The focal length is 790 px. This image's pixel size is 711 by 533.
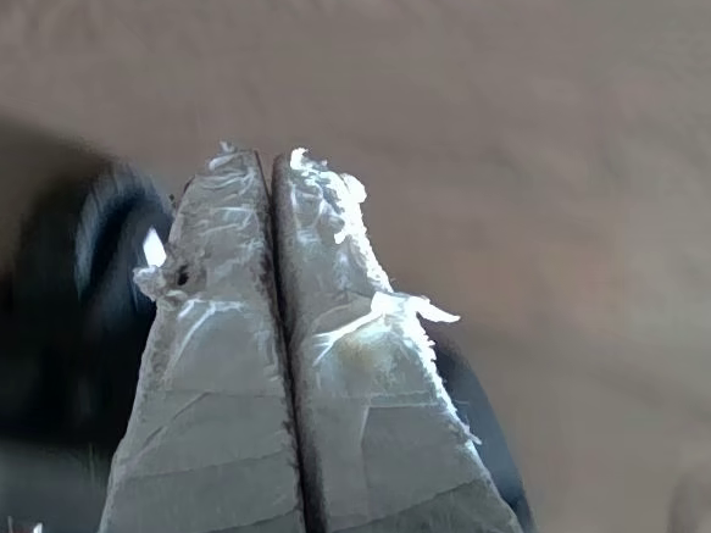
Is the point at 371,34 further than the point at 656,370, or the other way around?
the point at 656,370

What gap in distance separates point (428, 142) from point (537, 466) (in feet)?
1.127

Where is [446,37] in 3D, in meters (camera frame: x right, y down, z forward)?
(0.047, -0.123, 0.435)

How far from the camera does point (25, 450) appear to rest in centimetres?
34.3

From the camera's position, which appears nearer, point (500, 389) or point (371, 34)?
point (371, 34)

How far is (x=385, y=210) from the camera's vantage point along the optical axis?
0.532 meters

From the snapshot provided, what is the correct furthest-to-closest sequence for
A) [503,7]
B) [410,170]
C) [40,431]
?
[410,170]
[503,7]
[40,431]

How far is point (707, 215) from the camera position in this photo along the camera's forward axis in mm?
484

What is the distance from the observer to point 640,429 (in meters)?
0.639

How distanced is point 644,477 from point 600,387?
0.119 m

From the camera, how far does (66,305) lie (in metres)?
0.464

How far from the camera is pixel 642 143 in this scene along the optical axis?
1.509 feet

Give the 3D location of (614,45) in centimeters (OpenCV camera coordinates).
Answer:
(12.7, -11.2, 42.2)

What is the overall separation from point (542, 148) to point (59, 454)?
31.2 centimetres

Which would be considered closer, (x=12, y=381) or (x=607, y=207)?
(x=12, y=381)

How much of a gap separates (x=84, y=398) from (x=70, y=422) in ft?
0.067

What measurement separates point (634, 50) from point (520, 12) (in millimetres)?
59

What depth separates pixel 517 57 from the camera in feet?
1.433

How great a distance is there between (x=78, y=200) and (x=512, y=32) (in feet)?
0.901

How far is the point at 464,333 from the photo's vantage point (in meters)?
0.602

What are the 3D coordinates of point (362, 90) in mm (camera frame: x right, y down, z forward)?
(3, -104, 470)

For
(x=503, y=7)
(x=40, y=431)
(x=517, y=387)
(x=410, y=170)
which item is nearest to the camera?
(x=40, y=431)

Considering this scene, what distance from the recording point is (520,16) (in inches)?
16.52
